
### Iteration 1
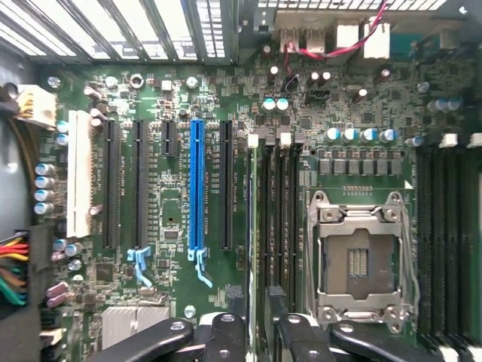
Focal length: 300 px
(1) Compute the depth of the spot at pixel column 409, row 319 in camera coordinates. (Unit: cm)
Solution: The spot at pixel column 409, row 319 lies at roughly 21.5 cm from the camera.
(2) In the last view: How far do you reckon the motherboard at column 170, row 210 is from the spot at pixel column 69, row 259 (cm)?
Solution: The vector from the motherboard at column 170, row 210 to the spot at pixel column 69, row 259 has a length of 8.1 cm.

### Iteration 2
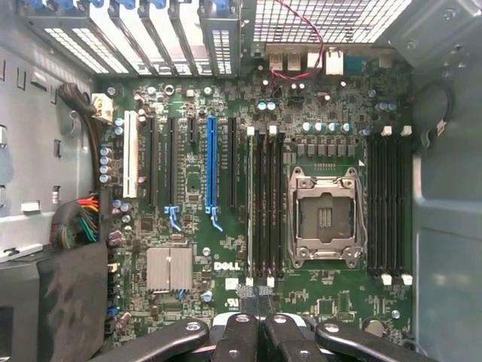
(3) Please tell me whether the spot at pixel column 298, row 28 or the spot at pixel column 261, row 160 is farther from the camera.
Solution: Depth comparison of the spot at pixel column 298, row 28 and the spot at pixel column 261, row 160: the farther is the spot at pixel column 261, row 160.
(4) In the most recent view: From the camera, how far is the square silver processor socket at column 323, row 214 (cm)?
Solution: From the lens, the square silver processor socket at column 323, row 214 is about 30.5 cm away.
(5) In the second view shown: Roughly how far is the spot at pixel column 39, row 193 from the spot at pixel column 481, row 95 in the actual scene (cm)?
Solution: A string stretched from the spot at pixel column 39, row 193 to the spot at pixel column 481, row 95 would measure 34.8 cm.

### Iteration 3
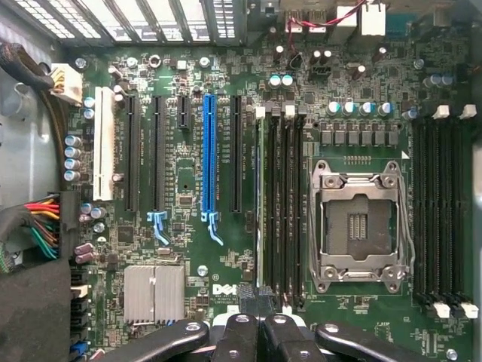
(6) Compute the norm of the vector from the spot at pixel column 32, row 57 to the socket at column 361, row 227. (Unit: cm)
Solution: The spot at pixel column 32, row 57 and the socket at column 361, row 227 sit about 27.6 cm from each other.
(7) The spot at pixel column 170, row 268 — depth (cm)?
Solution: The distance from the camera to the spot at pixel column 170, row 268 is 22.9 cm.
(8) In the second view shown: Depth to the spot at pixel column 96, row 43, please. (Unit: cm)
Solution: From the lens, the spot at pixel column 96, row 43 is about 23.6 cm away.
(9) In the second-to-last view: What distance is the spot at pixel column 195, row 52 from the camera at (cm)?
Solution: From the lens, the spot at pixel column 195, row 52 is about 25.3 cm away.
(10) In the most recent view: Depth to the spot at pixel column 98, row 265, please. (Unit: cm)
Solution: The spot at pixel column 98, row 265 appears at a camera distance of 23.6 cm.
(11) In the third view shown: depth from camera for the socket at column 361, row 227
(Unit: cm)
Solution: The distance between the lens and the socket at column 361, row 227 is 23.2 cm.
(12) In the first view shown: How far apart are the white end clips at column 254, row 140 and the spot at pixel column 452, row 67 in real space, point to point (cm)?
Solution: Straight-line distance, the white end clips at column 254, row 140 to the spot at pixel column 452, row 67: 16.4 cm.
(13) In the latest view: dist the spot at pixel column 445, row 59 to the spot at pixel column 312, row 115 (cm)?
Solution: As the crow flies, the spot at pixel column 445, row 59 to the spot at pixel column 312, row 115 is 11.8 cm.
